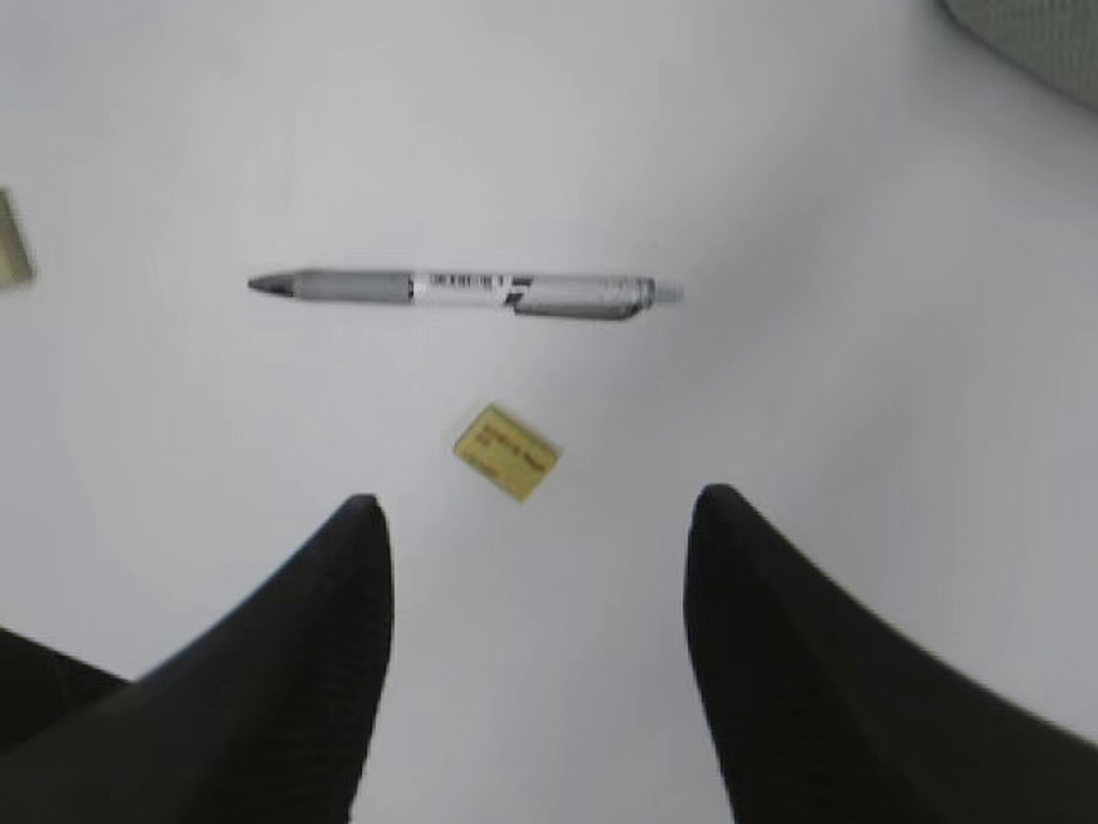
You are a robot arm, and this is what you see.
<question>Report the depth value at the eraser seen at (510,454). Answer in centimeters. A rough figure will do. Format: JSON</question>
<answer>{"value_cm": 30}</answer>
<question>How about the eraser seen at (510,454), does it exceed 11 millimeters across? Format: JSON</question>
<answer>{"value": true}</answer>
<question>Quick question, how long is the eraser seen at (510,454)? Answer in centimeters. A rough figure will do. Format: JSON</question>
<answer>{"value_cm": 3}</answer>
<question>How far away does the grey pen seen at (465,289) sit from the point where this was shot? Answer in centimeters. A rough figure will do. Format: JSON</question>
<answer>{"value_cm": 28}</answer>
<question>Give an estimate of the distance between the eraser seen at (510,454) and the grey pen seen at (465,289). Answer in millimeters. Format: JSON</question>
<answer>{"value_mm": 61}</answer>
